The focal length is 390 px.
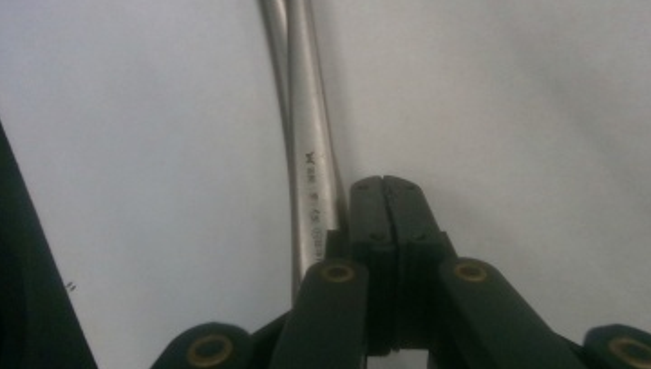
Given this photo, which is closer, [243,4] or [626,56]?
[626,56]

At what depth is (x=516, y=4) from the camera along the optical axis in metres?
0.114

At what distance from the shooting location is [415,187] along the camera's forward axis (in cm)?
10.7

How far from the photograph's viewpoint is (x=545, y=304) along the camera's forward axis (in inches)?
3.96

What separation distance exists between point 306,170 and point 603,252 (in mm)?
81

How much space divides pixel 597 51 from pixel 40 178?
0.585ft

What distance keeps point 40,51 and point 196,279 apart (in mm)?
100

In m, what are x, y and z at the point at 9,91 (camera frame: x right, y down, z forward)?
(-0.110, -0.033, 0.142)

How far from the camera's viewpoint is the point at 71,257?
12.9 cm

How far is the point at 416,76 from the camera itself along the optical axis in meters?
0.116

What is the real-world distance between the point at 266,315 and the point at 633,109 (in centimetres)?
11.7

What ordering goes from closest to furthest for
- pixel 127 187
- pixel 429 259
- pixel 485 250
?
pixel 429 259 < pixel 485 250 < pixel 127 187

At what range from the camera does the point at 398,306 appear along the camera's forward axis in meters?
0.071

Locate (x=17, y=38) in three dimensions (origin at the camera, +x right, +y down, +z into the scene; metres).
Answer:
(-0.110, -0.052, 0.145)

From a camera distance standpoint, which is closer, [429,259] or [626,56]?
[429,259]

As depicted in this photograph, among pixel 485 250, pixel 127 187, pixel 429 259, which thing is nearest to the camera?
pixel 429 259

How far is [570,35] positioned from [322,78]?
0.073 metres

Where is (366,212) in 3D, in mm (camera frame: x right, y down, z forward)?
(9, 6, 83)

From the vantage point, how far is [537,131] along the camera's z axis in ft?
0.352

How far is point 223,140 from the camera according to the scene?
124mm

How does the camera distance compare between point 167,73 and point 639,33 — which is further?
point 167,73

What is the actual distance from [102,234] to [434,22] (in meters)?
0.123

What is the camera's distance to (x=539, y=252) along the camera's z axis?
0.337 ft
